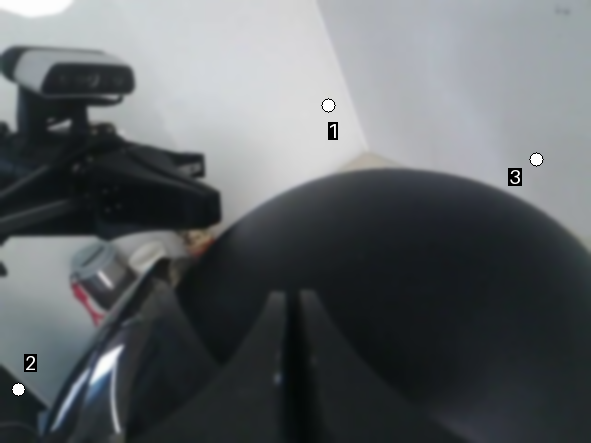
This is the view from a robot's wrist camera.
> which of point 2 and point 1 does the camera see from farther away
point 2
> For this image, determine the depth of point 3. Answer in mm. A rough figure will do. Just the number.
615
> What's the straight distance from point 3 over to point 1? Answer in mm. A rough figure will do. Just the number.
504
